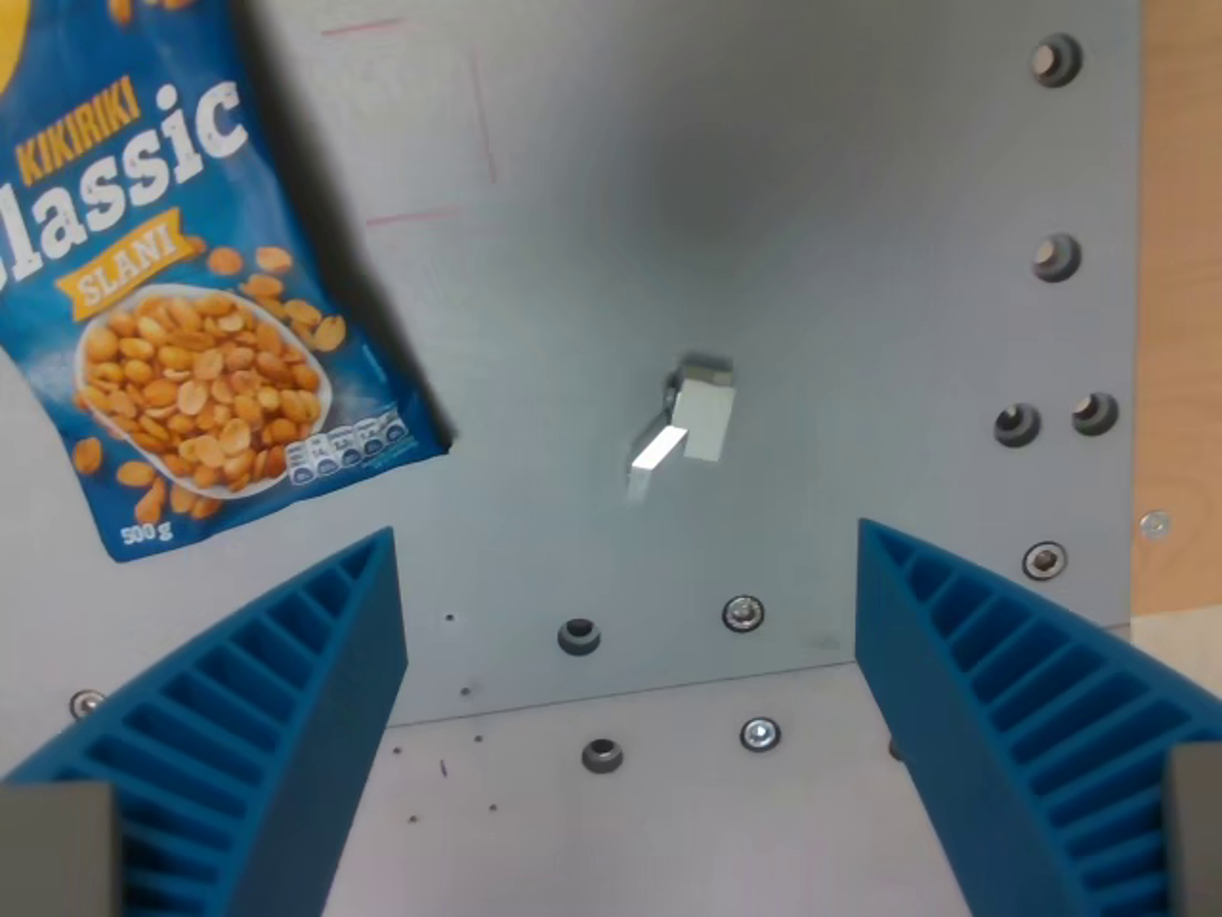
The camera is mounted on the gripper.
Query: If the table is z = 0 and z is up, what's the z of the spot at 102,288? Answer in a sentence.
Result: Measured up from the table, the spot at 102,288 is at 3.2 centimetres.
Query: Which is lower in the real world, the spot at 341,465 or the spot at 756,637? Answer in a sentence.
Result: The one that's lower is the spot at 756,637.
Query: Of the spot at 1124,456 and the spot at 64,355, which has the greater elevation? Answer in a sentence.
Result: The one that's higher is the spot at 64,355.
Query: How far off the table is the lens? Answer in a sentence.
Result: The lens's height over the table is 42.7 centimetres.
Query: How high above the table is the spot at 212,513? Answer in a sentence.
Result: Relative to the table, the height of the spot at 212,513 is 2.1 centimetres.
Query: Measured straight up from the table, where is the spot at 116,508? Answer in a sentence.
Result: Relative to the table, the height of the spot at 116,508 is 1.7 centimetres.
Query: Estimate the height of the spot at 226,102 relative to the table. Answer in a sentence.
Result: Relative to the table, the height of the spot at 226,102 is 4.1 centimetres.
